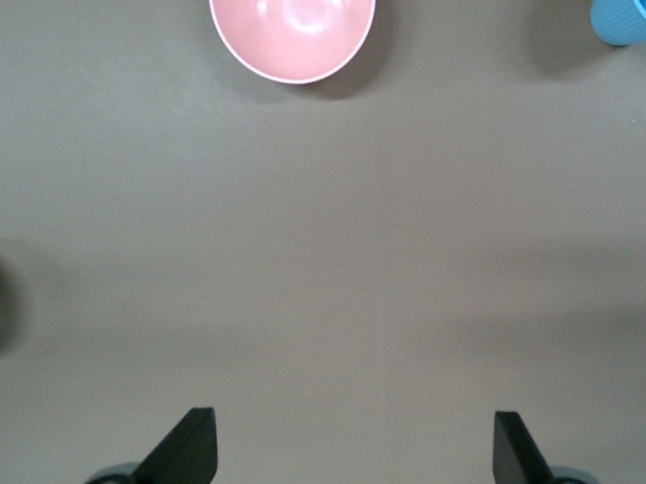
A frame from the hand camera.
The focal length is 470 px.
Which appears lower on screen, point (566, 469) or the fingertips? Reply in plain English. Point (566, 469) is lower in the image.
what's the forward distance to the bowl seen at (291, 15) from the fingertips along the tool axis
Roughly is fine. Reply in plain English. About 11 inches, forward only.
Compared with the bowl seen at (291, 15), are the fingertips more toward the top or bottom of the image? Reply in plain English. The fingertips are closer to the bottom edge than the bowl seen at (291, 15).
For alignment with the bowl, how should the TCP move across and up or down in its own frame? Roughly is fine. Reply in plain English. Go 3 inches left and 9 inches up.
